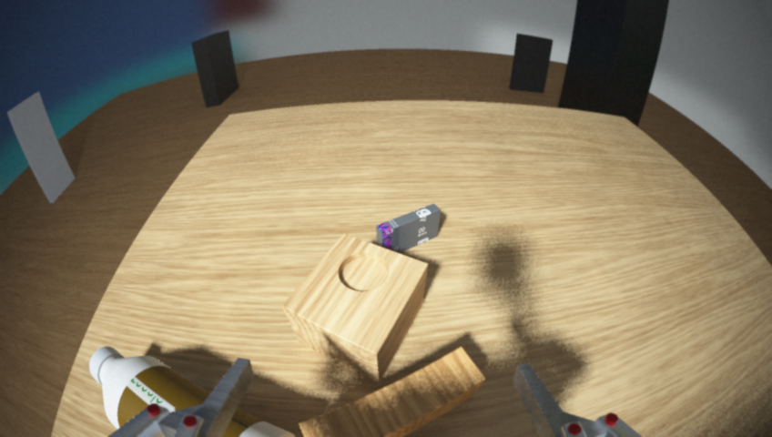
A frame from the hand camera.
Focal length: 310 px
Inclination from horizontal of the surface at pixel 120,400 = 15 deg
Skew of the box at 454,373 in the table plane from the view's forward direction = 63 deg
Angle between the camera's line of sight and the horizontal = 41 deg
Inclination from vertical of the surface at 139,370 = 59 deg
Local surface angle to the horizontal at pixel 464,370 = 0 deg
